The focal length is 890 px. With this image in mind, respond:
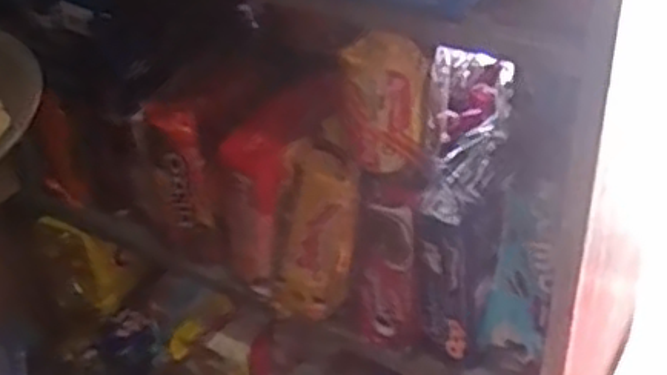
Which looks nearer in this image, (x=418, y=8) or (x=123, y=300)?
(x=418, y=8)

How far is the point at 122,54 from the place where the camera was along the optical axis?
689 millimetres

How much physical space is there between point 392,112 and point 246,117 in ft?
0.63

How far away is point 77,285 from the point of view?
0.95 m

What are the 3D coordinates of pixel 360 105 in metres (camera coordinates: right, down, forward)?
(0.018, -0.056, 0.611)

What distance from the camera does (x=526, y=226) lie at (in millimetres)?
651

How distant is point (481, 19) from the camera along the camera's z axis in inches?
21.38

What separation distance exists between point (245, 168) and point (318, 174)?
5.9 cm

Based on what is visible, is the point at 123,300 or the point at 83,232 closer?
the point at 83,232

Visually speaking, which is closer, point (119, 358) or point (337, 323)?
point (337, 323)

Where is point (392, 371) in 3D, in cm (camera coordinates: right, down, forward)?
(4.9, 15.2, 75.6)

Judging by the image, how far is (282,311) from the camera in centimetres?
77.9

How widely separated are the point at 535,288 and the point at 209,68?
0.37 metres

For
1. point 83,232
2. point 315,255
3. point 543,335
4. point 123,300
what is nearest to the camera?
point 543,335

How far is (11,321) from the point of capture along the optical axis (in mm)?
967

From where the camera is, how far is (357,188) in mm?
669

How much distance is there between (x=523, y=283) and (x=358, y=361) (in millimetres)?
184

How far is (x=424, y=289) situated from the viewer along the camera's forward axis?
0.69m

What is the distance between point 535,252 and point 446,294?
0.235 ft

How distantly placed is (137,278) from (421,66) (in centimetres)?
52.6

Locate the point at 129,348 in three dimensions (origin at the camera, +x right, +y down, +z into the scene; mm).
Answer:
(-216, 170, 955)

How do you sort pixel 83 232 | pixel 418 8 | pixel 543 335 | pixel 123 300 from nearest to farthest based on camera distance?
pixel 418 8 → pixel 543 335 → pixel 83 232 → pixel 123 300

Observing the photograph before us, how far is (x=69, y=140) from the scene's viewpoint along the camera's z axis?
34.57 inches
